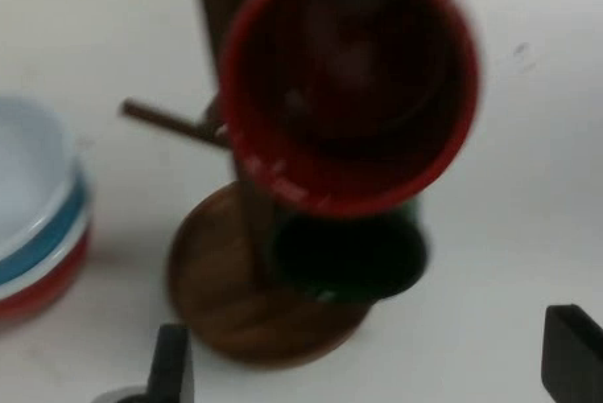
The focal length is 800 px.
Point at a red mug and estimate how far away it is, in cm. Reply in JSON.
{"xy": [352, 72], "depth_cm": 37.3}
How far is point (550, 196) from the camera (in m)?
0.56
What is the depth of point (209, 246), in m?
0.53
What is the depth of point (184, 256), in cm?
52.5
